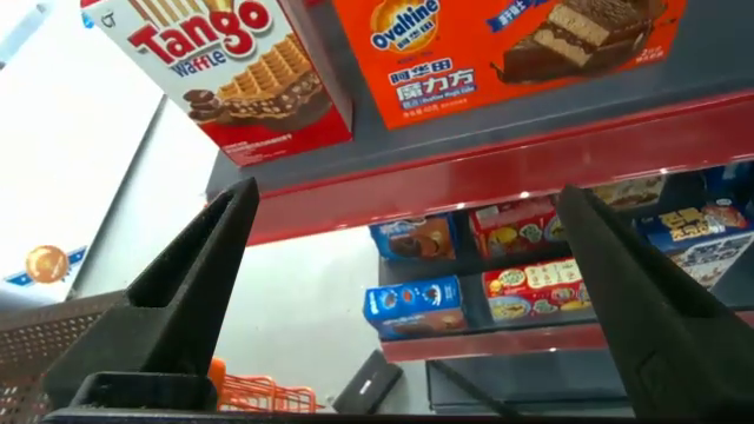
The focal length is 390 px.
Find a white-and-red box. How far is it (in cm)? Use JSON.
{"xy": [231, 53], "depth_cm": 22.0}
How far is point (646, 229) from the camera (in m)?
0.423
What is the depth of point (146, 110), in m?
2.004
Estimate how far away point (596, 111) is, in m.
0.225
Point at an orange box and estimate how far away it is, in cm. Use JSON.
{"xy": [456, 54], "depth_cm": 22.0}
